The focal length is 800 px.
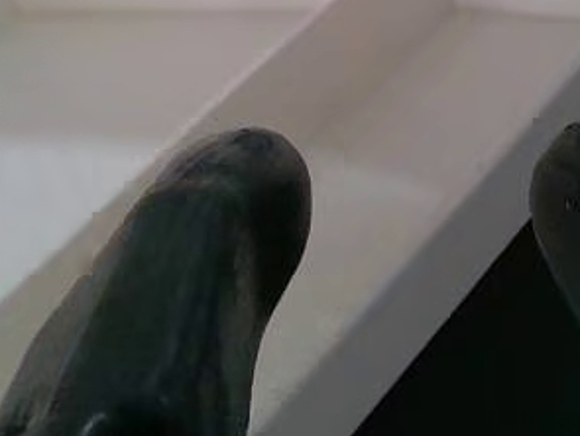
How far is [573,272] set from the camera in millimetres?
93

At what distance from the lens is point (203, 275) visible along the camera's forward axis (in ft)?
0.219

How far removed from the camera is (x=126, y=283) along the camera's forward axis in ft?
0.218

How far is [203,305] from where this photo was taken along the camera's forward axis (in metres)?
0.065

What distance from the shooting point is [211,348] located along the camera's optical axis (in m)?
0.064

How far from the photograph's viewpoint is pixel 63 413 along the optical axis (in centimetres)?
5.9

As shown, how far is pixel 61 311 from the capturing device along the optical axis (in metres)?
0.070

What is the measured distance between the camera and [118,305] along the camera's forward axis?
0.065m

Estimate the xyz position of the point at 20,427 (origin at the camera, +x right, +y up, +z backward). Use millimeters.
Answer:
(-19, -15, -62)

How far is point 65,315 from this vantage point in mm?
69
